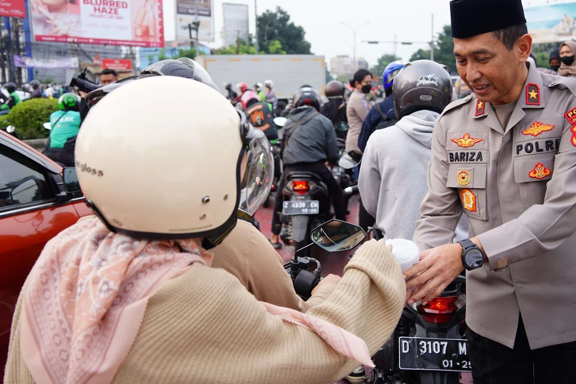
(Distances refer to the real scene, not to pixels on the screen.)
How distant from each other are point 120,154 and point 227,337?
451 millimetres

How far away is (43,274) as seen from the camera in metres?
1.21

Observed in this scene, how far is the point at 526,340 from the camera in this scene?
1854mm

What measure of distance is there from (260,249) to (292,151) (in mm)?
4024

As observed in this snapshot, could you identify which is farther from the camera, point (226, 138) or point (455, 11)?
point (455, 11)

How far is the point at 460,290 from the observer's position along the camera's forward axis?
2421 millimetres

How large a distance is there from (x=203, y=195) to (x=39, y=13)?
143 feet

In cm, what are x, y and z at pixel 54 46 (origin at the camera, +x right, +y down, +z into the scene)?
(-2166, -1353, 4879)

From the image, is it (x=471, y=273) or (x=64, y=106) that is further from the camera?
(x=64, y=106)

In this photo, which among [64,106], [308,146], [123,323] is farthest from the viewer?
[64,106]

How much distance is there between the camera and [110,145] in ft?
3.75

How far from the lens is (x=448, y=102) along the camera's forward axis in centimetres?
308

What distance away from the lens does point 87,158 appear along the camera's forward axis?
1187 millimetres

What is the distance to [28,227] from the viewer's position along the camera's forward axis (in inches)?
108

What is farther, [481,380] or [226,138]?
[481,380]

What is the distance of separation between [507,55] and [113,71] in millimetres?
6382

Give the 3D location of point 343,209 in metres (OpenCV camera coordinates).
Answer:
(0.62, 0.20, 5.74)

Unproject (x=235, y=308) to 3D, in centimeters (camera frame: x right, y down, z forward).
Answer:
(-11, 25, 110)

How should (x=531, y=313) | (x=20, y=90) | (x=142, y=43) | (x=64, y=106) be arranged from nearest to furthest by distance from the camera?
(x=531, y=313) < (x=64, y=106) < (x=20, y=90) < (x=142, y=43)

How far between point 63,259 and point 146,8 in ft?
153

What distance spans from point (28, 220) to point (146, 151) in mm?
1976

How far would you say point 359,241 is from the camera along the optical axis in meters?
1.87

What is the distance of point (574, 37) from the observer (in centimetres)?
5044
